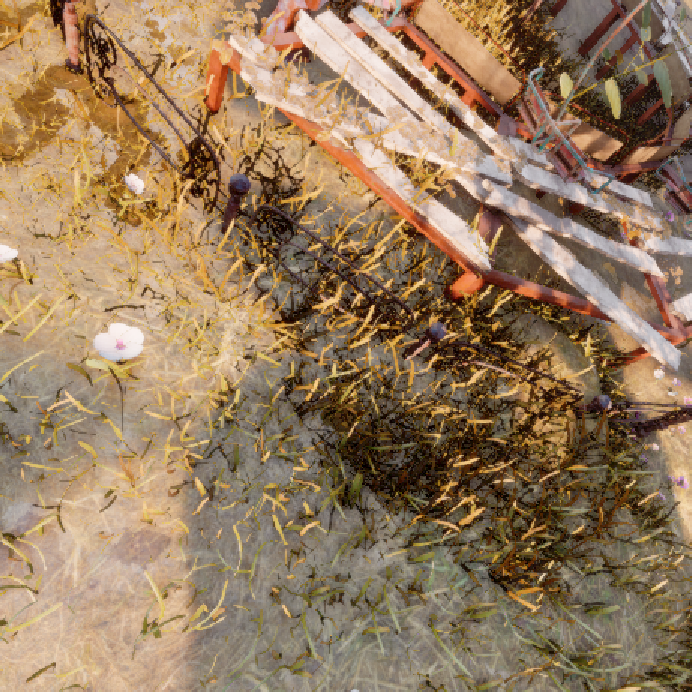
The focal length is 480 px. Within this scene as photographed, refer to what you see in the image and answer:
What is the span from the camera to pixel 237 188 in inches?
153

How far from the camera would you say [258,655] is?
2.96 m

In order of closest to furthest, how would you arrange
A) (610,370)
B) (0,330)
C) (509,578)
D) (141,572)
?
(141,572) → (0,330) → (509,578) → (610,370)

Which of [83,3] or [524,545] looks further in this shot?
[83,3]

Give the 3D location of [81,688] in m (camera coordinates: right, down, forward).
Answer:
(-1.37, 1.81, 2.65)

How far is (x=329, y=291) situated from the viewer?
14.7ft

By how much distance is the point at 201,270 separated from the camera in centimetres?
393

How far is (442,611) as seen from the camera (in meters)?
3.33

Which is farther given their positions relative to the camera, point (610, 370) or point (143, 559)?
point (610, 370)

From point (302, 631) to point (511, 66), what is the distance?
26.4 ft

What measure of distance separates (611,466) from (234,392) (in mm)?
3754

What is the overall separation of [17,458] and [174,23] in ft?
14.9

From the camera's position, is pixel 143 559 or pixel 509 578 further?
pixel 509 578

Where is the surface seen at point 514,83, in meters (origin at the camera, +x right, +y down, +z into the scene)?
(2.06, -3.16, 5.71)

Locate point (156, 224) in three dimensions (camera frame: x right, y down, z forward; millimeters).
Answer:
(-1560, -1015, 4293)

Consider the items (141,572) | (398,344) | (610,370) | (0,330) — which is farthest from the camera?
(610,370)

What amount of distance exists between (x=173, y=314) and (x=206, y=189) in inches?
45.9

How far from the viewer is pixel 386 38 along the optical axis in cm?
551

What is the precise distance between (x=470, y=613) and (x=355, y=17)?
235 inches

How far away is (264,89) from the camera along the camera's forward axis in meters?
4.32

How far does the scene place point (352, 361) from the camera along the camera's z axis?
4290 mm

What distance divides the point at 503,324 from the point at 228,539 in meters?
3.26

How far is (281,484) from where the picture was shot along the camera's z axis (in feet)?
11.5
